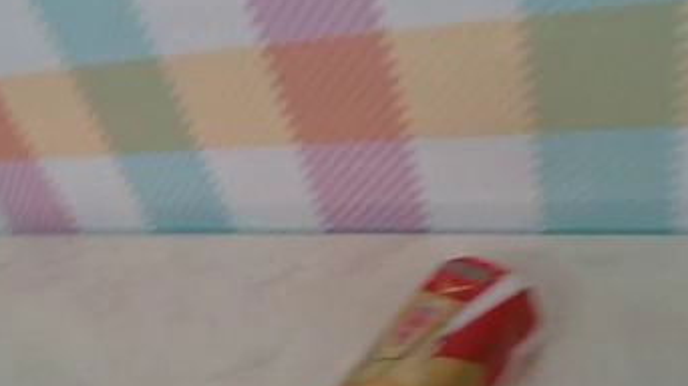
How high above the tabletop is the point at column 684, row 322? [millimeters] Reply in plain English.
It's 0 mm up.
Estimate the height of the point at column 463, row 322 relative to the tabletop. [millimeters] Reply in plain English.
Its height is 65 mm.
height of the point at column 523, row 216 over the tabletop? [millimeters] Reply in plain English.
Its height is 0 mm.
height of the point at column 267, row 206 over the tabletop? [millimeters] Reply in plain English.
It's 16 mm up.
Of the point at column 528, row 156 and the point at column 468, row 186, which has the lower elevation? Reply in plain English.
It's the point at column 468, row 186.
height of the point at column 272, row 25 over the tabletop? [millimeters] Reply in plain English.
Its height is 180 mm.
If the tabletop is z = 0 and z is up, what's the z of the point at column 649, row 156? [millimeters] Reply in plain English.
Its height is 55 mm.
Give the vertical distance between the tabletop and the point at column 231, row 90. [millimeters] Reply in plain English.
It's 131 mm up.
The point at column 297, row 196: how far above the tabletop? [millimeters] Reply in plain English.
It's 26 mm up.
